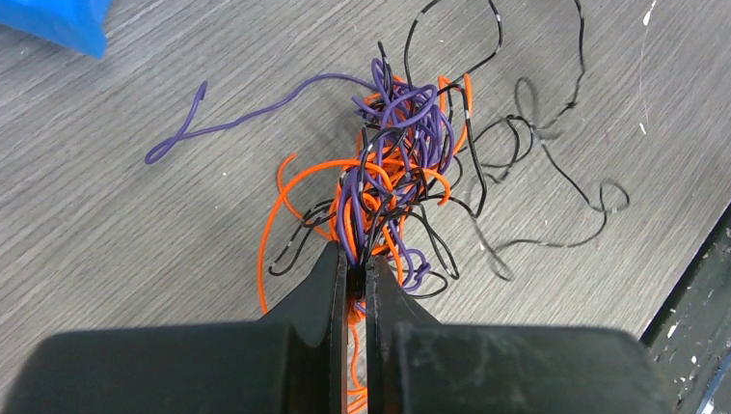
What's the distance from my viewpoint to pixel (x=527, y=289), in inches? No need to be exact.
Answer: Approximately 10 in
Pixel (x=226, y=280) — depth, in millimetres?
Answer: Approximately 196 mm
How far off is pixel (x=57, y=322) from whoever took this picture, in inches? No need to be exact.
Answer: Approximately 7 in
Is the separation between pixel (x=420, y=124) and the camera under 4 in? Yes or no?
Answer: No
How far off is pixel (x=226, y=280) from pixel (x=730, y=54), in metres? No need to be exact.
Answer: Approximately 0.41 m
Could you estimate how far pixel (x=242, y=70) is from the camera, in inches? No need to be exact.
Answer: Approximately 8 in
